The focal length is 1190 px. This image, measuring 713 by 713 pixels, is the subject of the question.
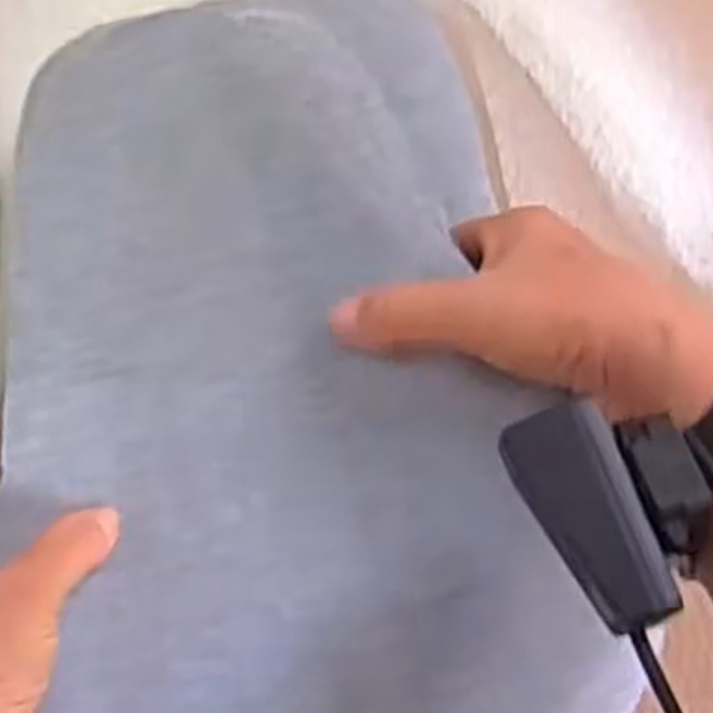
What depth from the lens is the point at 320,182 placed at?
0.46 m

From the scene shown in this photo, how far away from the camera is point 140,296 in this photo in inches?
17.96

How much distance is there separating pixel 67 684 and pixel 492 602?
0.16 meters

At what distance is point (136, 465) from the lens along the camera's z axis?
45.1 cm

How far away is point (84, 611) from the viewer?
44.0cm

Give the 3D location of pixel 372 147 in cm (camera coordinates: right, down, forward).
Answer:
(0.5, -7.9, 46.0)

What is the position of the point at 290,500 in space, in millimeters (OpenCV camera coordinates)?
(-25, 55, 453)

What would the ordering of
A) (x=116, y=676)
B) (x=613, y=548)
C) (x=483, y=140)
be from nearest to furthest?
(x=613, y=548), (x=116, y=676), (x=483, y=140)

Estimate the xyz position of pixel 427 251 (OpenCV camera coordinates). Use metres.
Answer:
(0.026, -0.038, 0.447)

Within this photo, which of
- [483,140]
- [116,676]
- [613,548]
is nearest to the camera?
[613,548]

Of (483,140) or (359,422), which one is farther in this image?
(483,140)

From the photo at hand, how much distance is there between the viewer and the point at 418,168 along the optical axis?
0.46 metres

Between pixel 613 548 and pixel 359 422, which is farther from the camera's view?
pixel 359 422

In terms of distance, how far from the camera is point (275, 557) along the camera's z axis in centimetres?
45.2

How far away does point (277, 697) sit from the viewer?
1.447ft

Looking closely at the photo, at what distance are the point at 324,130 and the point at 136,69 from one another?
0.08m

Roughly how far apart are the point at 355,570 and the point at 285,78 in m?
0.19

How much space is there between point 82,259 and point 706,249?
276mm

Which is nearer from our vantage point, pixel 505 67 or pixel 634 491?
pixel 634 491

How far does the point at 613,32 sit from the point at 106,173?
0.24m

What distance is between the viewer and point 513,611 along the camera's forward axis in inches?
17.21

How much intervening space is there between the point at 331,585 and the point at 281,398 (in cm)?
7.4

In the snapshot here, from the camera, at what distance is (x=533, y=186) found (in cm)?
55.0
